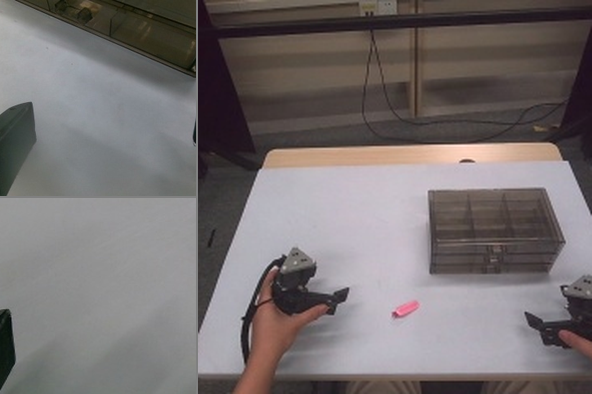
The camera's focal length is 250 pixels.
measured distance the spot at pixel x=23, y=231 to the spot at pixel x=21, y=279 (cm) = 3.7
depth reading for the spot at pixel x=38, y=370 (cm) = 11.6
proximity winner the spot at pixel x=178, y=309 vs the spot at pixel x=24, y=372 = spot at pixel x=24, y=372
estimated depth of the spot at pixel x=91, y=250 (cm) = 15.7
